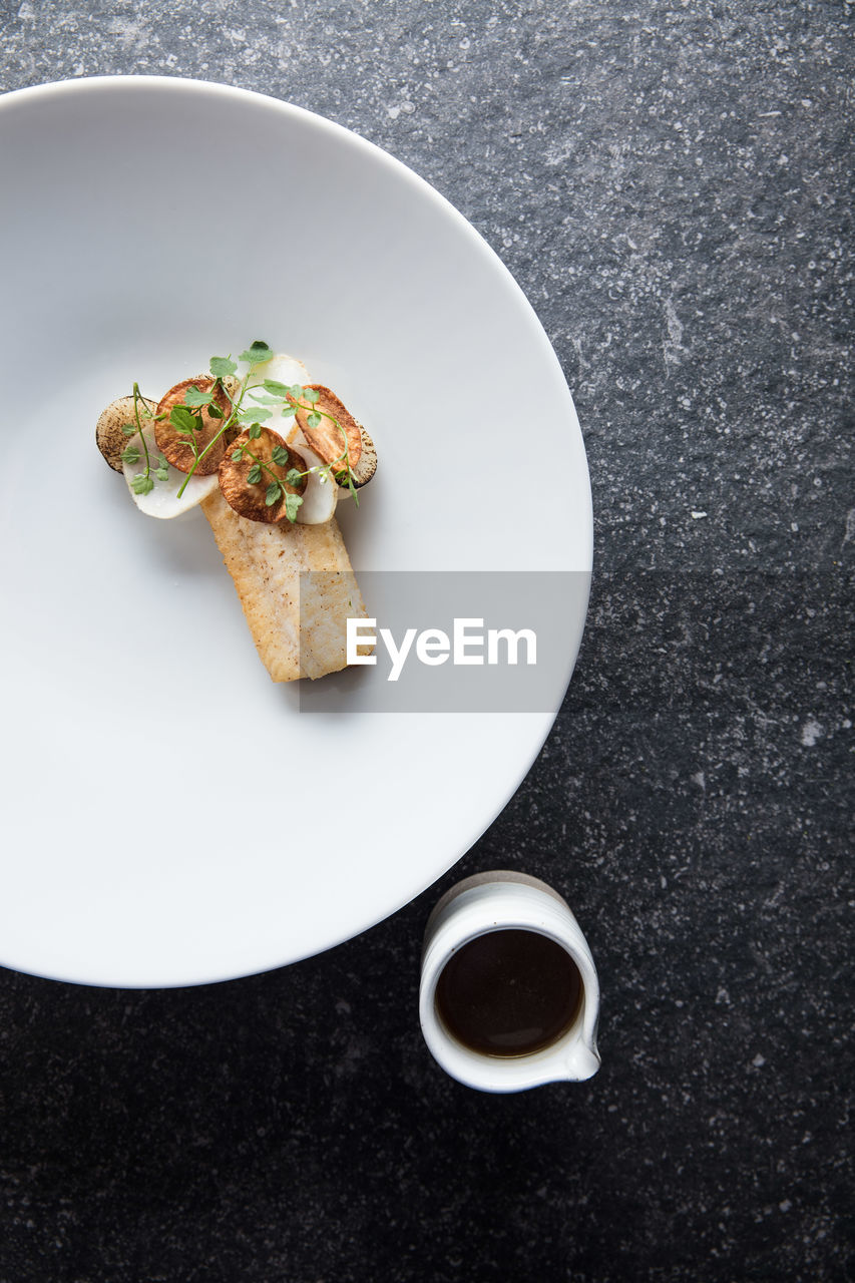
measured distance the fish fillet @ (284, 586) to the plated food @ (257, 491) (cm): 2.9
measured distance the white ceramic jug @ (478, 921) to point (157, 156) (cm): 23.1
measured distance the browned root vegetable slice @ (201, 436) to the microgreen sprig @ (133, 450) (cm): 2.0
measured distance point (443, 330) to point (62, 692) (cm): 15.4
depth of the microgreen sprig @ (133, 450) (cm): 34.9
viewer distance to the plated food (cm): 34.5
